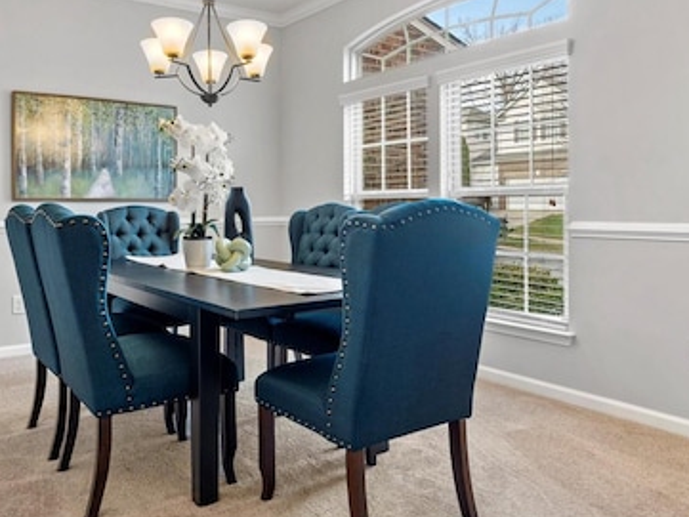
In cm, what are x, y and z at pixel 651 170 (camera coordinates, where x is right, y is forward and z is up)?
(142, 310, 42)

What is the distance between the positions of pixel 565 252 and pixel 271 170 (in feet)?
9.19

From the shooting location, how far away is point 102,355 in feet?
6.79

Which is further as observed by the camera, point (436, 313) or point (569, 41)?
point (569, 41)

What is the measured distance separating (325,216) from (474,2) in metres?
1.67

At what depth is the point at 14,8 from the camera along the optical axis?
13.5ft

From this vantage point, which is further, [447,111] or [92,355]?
[447,111]

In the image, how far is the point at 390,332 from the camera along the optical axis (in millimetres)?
1816

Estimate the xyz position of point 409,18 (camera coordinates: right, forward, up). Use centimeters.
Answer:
(44, 432, 166)

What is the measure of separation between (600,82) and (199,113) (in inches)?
119

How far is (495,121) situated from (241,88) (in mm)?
2385

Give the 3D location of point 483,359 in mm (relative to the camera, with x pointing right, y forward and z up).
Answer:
(834, 4046, -604)

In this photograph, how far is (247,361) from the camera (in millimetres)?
4252

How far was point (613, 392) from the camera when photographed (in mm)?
3334

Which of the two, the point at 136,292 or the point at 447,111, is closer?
the point at 136,292

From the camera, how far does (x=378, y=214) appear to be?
178cm

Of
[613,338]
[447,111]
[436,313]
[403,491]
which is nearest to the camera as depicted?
[436,313]

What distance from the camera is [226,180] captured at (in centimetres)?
296

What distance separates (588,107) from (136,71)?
3210 mm

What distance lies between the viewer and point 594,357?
3.40m

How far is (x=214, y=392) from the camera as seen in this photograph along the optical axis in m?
2.24

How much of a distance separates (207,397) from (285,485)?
48cm

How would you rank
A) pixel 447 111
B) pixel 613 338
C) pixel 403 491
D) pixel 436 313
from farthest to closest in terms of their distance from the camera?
pixel 447 111 → pixel 613 338 → pixel 403 491 → pixel 436 313
